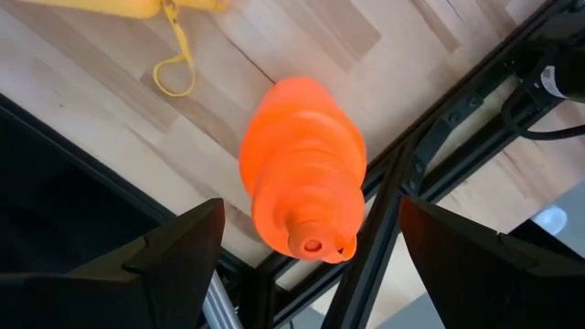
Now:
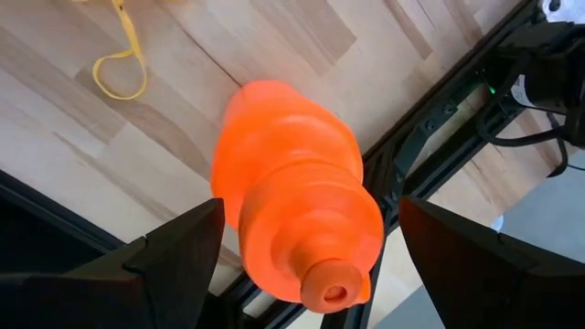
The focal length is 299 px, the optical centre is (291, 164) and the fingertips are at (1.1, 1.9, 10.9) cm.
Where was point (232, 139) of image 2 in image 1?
[255, 130]
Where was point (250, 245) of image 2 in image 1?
[258, 209]
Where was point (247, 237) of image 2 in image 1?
[255, 203]
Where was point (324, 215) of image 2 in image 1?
[312, 189]
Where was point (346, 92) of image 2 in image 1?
[371, 87]
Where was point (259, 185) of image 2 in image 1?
[268, 166]
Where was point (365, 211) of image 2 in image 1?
[347, 188]
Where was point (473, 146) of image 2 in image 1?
[503, 139]
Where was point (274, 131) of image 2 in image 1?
[287, 124]
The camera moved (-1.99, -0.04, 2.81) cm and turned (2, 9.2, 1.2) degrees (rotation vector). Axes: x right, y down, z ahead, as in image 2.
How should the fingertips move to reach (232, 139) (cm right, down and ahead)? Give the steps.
Same point in image 1: (255, 130)
Lens distortion: small
With the camera's turn undone = (255, 130) rotated by (-2, -9.2, -1.2) degrees = (204, 141)
Parallax in x = 204 - 232 = -28 px
Pixels from centre = 204 - 291 = -87 px
Depth = (focal length × move right - pixels from centre × move ahead) / parallax = (299 × (-1.99) - (-87) × 2.81) / (-28) = (-595.01 - (-244.47)) / (-28) = -350.54 / (-28) = 12.5 cm
Right of the camera = (x - centre x) × depth / focal length = (232 - 291) × 12.5 / 299 = -2.5 cm
Down from the camera = (y - centre y) × depth / focal length = (139 - 164) × 12.5 / 299 = -1.0 cm
From the fingertips = (right, down, depth) - fingertips = (-2.5, -1.0, 12.5) - (1.1, 1.9, 10.9) = (-3.6, -2.9, 1.6) cm
Between the fingers? no
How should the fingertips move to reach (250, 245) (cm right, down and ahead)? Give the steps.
Same point in image 1: (258, 209)
Lens distortion: small
With the camera's turn undone = (258, 209) rotated by (-2, -9.2, -1.2) degrees = (209, 223)
Parallax in x = 209 - 250 = -41 px
Pixels from centre = 209 - 291 = -82 px
Depth = (focal length × move right - pixels from centre × move ahead) / parallax = (299 × (-1.99) - (-82) × 2.81) / (-41) = (-595.01 - (-230.42)) / (-41) = -364.59 / (-41) = 8.9 cm
Right of the camera = (x - centre x) × depth / focal length = (250 - 291) × 8.9 / 299 = -1.2 cm
Down from the camera = (y - centre y) × depth / focal length = (245 - 164) × 8.9 / 299 = 2.4 cm
From the fingertips = (right, down, depth) - fingertips = (-1.2, 2.4, 8.9) - (1.1, 1.9, 10.9) = (-2.3, 0.5, -2.0) cm
Between the fingers? maybe
